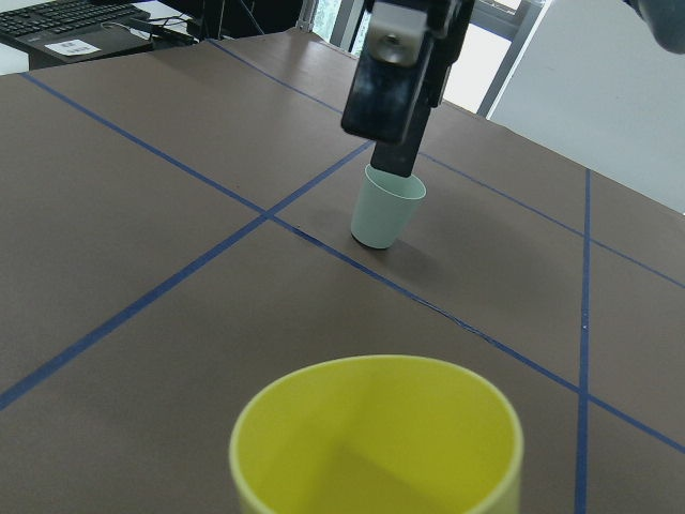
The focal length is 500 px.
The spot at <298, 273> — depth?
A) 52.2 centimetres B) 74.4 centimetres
A) 52.2 centimetres
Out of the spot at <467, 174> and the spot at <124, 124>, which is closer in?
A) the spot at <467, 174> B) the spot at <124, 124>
B) the spot at <124, 124>
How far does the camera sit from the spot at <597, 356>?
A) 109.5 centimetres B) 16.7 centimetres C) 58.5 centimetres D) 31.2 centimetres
C) 58.5 centimetres
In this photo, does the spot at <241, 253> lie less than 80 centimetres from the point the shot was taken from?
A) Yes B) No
A) Yes
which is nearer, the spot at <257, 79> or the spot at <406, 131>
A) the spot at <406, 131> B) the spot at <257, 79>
A) the spot at <406, 131>
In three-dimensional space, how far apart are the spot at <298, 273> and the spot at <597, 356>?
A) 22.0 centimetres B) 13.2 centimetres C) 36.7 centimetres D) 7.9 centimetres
C) 36.7 centimetres
